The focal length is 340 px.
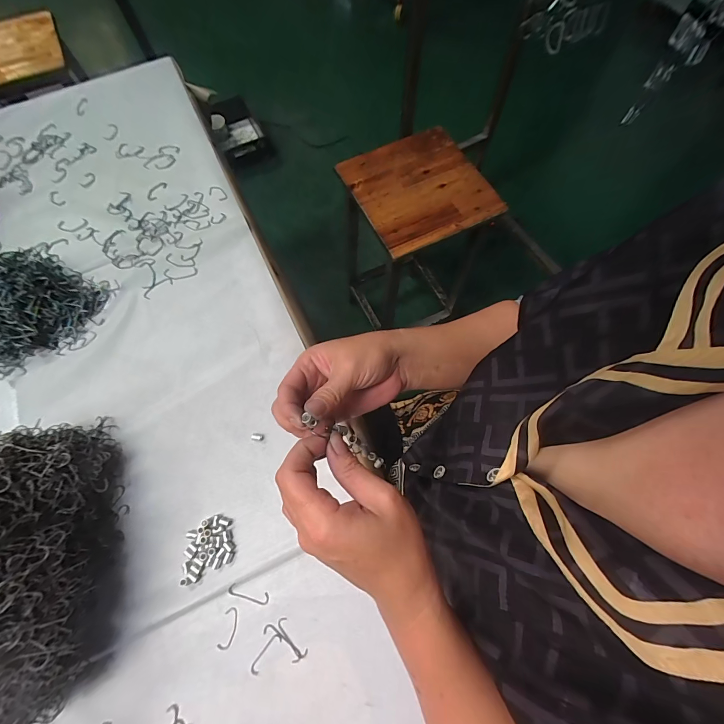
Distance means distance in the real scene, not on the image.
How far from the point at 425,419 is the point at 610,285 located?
1.083 ft

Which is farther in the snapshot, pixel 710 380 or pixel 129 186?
pixel 129 186

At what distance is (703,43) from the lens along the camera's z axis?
21.23 inches

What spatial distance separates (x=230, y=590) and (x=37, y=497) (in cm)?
21.8

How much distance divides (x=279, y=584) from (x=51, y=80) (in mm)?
1487

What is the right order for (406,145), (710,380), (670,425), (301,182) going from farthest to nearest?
(301,182), (406,145), (670,425), (710,380)

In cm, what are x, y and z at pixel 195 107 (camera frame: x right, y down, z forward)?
(-31.5, -48.2, 64.5)

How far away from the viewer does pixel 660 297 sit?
0.205 meters

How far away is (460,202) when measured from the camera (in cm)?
77.6

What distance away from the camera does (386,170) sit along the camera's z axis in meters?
0.790

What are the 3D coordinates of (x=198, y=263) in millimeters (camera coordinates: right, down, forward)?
(-251, -152, 524)

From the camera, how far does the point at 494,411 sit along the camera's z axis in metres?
0.282

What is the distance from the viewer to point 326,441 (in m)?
0.229

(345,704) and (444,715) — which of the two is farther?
(345,704)

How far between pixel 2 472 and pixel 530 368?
1.661ft

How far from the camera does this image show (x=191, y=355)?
47.7 cm

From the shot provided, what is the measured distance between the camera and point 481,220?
2.548 ft

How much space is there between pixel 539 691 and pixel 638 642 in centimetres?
6.4

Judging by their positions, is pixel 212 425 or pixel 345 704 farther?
pixel 212 425

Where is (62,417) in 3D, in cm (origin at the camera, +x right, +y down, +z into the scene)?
(-38.8, 7.1, 44.1)

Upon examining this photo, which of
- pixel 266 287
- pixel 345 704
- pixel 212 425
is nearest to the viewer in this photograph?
pixel 345 704

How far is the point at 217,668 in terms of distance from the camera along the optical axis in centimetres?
35.3

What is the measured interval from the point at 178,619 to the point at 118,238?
1.783 ft
